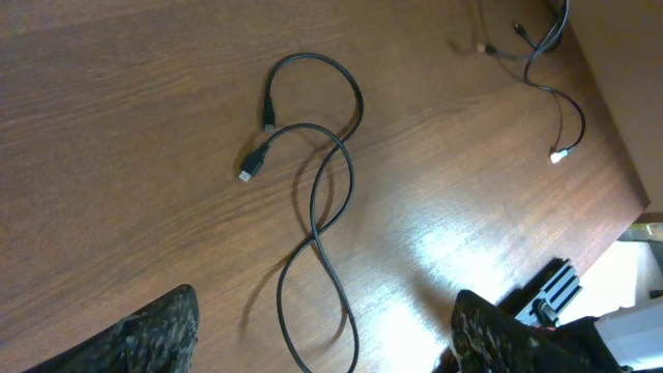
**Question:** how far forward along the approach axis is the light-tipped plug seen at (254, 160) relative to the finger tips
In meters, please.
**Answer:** approximately 0.312 meters

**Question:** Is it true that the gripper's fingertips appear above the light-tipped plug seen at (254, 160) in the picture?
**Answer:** no

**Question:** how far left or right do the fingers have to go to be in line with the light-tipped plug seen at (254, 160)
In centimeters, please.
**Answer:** left 9.5 centimeters

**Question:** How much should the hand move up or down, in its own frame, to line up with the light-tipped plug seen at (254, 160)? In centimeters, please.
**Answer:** down 7.9 centimeters

